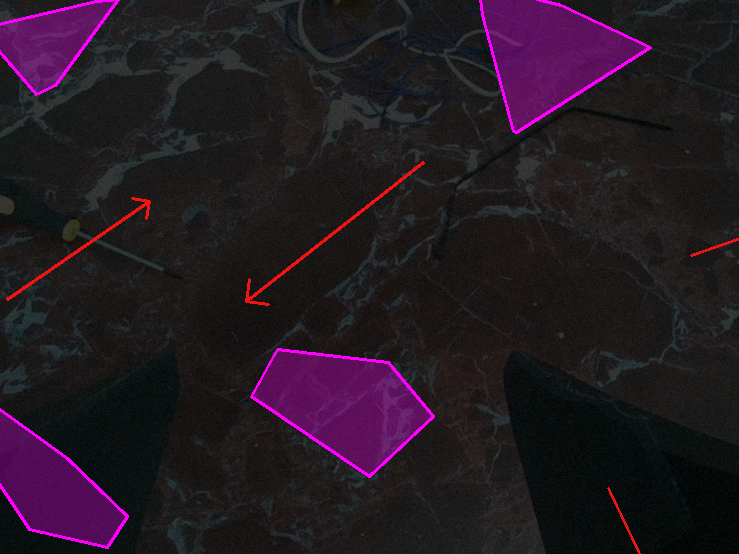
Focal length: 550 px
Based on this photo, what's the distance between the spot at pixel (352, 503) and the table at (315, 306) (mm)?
115 millimeters

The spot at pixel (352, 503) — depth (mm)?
292 millimeters

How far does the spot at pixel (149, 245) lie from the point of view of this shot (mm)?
336 millimeters

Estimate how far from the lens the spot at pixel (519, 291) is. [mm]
352 millimeters

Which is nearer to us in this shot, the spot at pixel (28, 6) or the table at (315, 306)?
The table at (315, 306)

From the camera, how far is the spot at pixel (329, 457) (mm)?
300 millimeters

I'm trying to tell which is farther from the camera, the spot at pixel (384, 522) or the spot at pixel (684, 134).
The spot at pixel (684, 134)

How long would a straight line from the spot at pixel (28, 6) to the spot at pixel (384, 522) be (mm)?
443 millimeters

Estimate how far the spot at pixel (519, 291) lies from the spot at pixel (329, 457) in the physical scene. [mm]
158 millimeters

